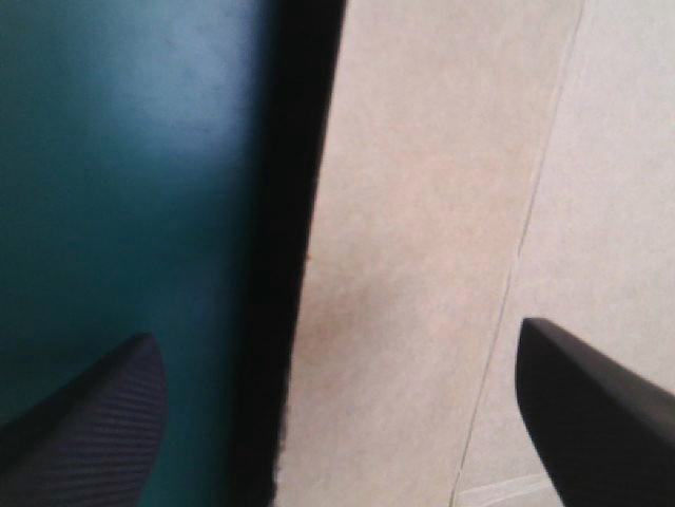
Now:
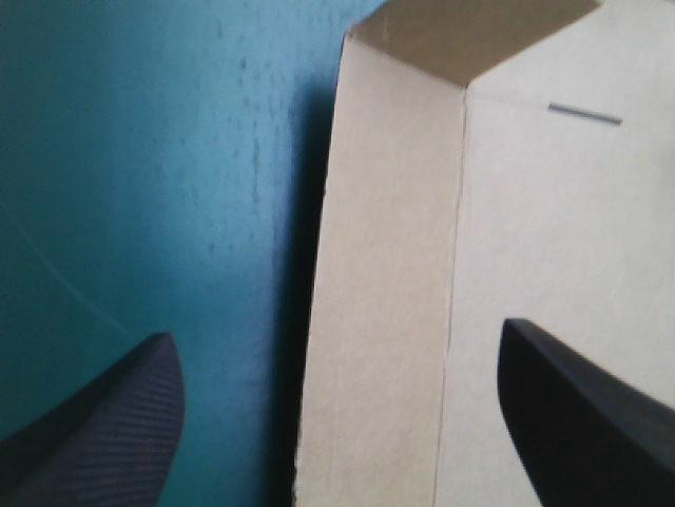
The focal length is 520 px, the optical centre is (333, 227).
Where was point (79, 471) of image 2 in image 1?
on the gripper
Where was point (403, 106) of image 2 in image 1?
out of view
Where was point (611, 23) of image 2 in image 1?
out of view
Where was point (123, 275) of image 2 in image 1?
out of view
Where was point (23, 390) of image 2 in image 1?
out of view
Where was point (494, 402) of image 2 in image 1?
[633, 218]
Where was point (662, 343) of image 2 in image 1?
out of view
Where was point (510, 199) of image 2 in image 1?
out of view
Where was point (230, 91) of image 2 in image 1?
out of view
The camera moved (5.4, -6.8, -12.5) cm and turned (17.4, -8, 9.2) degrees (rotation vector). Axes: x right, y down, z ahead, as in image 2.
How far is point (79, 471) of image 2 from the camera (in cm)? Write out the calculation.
Match in image 1: it moves with the camera, so can't triangulate
Depth ~ 7.5 cm
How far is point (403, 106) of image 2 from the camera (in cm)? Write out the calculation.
Match in image 1: out of view, so can't triangulate
Depth ~ 30.6 cm
